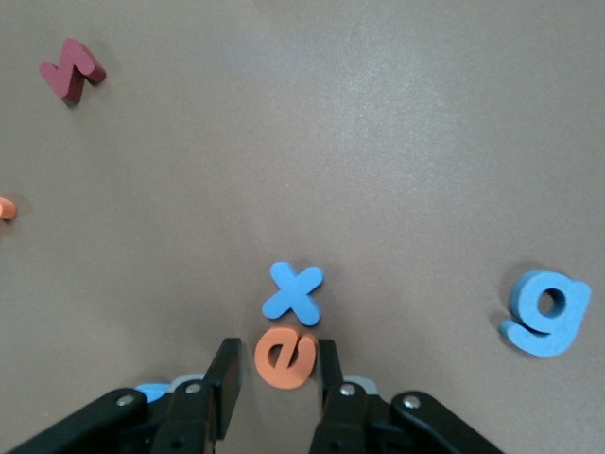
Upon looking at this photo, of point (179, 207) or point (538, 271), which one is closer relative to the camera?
point (538, 271)

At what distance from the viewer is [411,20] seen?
0.16 meters

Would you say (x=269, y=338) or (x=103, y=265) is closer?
(x=269, y=338)

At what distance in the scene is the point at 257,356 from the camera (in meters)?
0.16

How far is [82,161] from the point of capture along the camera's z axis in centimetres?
17.9

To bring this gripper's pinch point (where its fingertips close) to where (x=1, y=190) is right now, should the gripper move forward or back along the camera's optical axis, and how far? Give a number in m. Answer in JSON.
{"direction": "forward", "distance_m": 0.021}

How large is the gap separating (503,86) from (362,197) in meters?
0.07

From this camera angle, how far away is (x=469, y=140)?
6.07 inches

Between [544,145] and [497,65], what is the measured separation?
3.9 centimetres

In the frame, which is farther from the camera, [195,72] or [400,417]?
[195,72]

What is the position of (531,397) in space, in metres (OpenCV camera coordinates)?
(0.092, 0.068, 0.146)

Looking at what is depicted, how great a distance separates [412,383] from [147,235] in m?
0.14

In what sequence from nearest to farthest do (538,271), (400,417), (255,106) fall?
(400,417), (538,271), (255,106)

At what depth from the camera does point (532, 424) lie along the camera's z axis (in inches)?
5.75

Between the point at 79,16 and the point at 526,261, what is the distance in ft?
0.79

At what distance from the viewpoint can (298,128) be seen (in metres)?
0.16

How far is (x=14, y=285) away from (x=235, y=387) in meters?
0.12

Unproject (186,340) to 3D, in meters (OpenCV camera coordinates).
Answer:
(-0.054, 0.051, 0.167)

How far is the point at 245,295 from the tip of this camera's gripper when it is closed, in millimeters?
34

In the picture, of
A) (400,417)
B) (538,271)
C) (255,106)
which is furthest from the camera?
(255,106)

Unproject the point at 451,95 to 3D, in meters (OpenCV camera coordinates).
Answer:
(0.063, -0.057, 0.156)

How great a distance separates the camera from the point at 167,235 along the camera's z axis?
171 millimetres

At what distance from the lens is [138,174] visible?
17.4 cm

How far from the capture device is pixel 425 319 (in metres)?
0.15

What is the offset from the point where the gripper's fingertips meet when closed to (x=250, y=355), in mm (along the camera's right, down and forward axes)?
(-13, -3, -1)

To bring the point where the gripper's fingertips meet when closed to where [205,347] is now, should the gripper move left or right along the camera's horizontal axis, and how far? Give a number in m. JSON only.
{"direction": "left", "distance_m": 0.034}

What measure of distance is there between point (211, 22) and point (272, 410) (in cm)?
18.1
